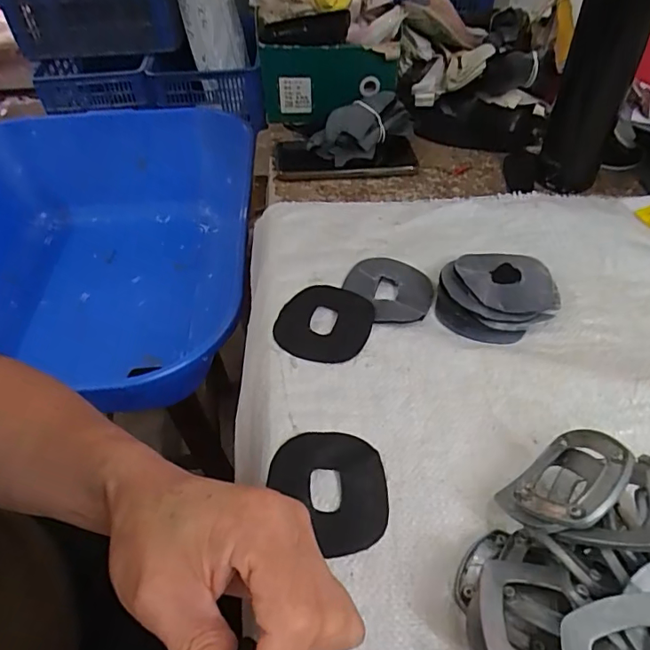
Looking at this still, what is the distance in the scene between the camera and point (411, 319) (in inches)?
16.63

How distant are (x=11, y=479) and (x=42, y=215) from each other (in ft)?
2.571

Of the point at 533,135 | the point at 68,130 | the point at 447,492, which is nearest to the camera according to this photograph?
the point at 447,492

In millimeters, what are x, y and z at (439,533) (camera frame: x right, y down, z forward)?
(70, 126, 308)

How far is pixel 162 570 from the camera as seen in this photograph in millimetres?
182

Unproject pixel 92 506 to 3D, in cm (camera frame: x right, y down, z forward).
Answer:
(-11.2, 8.7, 24.5)

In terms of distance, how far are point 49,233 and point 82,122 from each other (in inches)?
8.14

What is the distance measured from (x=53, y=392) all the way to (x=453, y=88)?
62.1 centimetres

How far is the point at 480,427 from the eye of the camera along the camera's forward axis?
0.360 metres

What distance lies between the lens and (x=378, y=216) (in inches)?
20.86

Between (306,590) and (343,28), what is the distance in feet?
2.069

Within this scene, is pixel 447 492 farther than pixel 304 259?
No

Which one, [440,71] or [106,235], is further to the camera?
[106,235]

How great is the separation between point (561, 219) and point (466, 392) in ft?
0.830

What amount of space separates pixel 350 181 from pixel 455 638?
44.8cm

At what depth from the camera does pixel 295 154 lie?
0.618 m

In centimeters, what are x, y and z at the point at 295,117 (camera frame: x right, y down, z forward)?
(-3.9, -27.5, 67.5)

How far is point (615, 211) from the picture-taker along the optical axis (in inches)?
20.82

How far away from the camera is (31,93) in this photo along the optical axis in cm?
226.6

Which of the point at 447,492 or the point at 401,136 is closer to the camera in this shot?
the point at 447,492

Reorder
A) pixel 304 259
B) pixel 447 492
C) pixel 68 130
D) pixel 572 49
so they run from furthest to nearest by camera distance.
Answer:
pixel 68 130
pixel 572 49
pixel 304 259
pixel 447 492

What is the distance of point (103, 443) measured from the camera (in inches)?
9.80

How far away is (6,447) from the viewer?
26.4 cm
